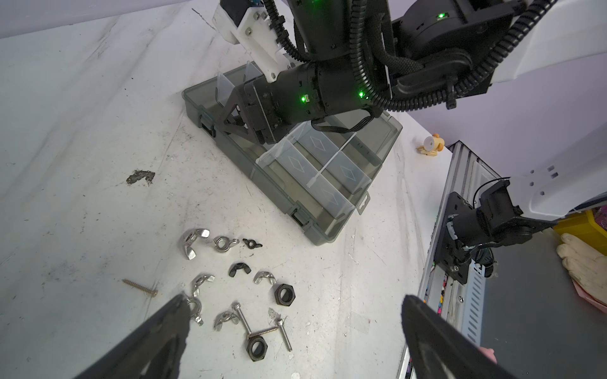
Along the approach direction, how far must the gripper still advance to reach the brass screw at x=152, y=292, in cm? 11
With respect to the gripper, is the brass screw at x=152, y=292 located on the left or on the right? left
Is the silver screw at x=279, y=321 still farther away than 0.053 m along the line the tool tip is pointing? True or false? true
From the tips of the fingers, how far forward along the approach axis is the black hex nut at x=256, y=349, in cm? 8
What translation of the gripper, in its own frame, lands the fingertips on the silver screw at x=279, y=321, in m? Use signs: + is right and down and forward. -0.02, 0.18, 0.11
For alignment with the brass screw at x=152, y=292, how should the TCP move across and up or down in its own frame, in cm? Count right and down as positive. -16, 12
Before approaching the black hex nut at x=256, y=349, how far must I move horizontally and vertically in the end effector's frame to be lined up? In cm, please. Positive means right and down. -5, 19
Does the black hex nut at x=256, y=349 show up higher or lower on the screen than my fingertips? lower
